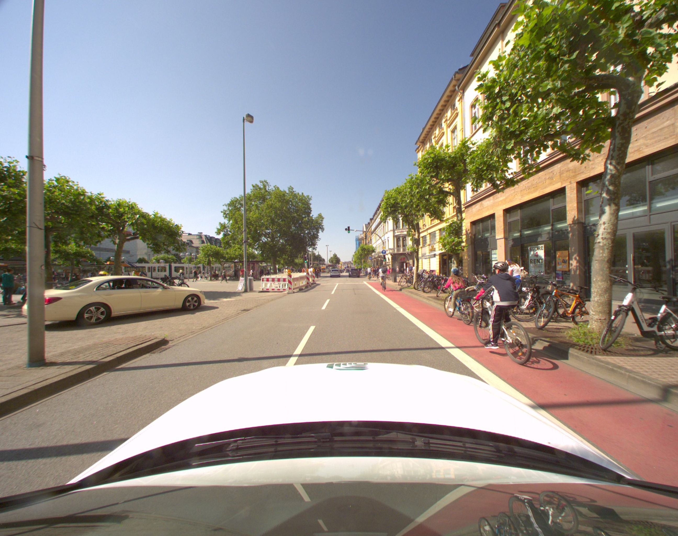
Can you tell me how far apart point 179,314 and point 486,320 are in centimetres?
984

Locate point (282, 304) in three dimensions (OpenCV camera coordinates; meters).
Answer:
(-2.78, 1.70, 11.58)

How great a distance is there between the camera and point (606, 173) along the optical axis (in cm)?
485

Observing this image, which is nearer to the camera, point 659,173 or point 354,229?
point 659,173

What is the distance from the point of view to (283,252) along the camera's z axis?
4613 cm

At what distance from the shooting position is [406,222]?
19.8 metres

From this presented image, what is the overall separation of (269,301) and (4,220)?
9544mm

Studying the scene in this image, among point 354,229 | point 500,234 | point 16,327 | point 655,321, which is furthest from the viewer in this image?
point 354,229

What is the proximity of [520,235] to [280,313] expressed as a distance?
42.2ft

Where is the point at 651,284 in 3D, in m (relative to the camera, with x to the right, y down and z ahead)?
(4.99, 0.29, 4.11)

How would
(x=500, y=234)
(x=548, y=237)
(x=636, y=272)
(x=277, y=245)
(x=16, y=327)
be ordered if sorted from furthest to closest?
(x=277, y=245) → (x=500, y=234) → (x=548, y=237) → (x=636, y=272) → (x=16, y=327)

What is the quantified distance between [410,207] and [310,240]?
1369 inches

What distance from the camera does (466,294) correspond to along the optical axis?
667 centimetres

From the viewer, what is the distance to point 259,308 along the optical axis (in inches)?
409

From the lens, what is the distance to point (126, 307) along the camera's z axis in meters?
8.37

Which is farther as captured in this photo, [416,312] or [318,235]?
[318,235]

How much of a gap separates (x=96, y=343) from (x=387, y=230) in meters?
53.5

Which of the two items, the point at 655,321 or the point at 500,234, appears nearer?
the point at 655,321

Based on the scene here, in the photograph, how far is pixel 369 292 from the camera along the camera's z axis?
51.8ft

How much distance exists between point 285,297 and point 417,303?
7.57m

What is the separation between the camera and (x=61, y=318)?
712cm

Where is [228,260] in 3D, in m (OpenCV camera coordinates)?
(-16.53, -0.79, 36.28)

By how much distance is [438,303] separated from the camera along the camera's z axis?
10305mm
